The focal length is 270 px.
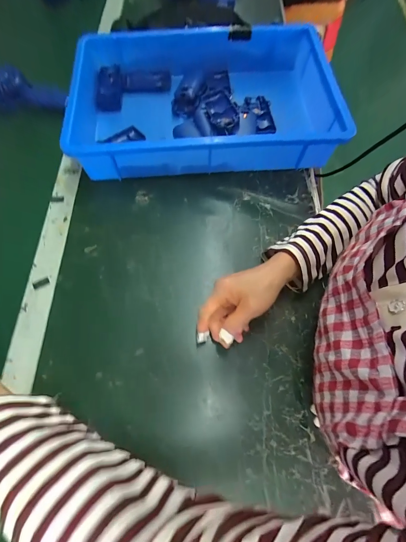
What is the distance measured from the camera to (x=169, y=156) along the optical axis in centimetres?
41.7

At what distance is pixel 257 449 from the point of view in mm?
315

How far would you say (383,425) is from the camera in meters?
0.17

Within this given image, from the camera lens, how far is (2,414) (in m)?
0.22

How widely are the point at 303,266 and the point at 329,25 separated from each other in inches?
62.29

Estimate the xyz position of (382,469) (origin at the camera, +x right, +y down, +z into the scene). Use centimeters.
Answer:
(10.4, 11.4, 15.8)

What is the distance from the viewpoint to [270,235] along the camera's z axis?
0.43 meters

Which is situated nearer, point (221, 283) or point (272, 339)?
point (221, 283)

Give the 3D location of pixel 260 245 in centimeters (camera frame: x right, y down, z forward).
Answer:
(8.8, -3.8, 42.0)

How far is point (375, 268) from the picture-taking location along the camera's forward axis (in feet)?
0.82

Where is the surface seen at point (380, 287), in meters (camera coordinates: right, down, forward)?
(0.158, 0.015, 0.243)

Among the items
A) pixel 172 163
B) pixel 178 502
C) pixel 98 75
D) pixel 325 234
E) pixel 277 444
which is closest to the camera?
pixel 178 502

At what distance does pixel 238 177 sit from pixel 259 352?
0.29 meters

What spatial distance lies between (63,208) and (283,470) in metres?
0.47

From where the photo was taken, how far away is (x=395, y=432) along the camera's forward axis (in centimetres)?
15.6

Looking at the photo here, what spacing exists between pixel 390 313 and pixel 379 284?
0.03 metres

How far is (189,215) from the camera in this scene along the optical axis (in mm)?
443

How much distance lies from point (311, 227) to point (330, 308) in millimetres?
133

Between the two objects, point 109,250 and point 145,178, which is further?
point 145,178

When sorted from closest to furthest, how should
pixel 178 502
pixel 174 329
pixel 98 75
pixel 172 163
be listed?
pixel 178 502, pixel 174 329, pixel 172 163, pixel 98 75

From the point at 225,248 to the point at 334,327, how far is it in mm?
210

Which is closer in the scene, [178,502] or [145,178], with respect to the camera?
[178,502]

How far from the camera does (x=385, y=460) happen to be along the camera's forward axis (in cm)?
16.0
